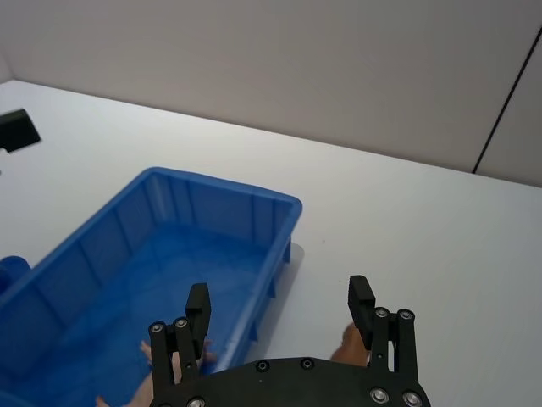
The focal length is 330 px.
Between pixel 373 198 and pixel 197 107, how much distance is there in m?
0.374

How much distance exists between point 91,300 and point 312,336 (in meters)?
0.207

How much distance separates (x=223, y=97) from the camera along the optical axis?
59.3 cm

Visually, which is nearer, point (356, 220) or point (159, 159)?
point (356, 220)

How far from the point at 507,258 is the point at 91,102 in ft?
2.484

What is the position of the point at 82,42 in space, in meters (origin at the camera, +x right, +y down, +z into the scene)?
(-0.365, -0.314, 0.645)

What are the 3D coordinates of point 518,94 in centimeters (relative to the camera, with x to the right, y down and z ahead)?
(31.4, -13.8, 41.7)

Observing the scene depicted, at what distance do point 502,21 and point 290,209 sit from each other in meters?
0.335

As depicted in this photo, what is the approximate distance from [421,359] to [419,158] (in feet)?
1.086

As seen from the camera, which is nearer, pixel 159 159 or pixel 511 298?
pixel 511 298

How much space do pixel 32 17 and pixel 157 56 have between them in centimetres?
29.3

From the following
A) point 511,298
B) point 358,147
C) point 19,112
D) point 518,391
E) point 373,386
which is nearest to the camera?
point 373,386

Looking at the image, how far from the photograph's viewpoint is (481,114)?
0.446 meters

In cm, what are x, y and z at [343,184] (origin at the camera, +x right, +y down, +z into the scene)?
(10.3, -2.7, 46.6)

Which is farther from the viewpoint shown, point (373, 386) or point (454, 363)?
point (454, 363)

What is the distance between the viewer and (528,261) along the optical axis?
35.8cm

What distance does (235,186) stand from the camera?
0.342m

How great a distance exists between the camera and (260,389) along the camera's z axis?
0.104 metres

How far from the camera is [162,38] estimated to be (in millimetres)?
571

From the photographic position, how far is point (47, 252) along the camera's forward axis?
367 millimetres

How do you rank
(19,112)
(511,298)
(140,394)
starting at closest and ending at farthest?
(19,112) < (140,394) < (511,298)

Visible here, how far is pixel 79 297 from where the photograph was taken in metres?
0.296

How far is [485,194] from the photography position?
1.478 feet
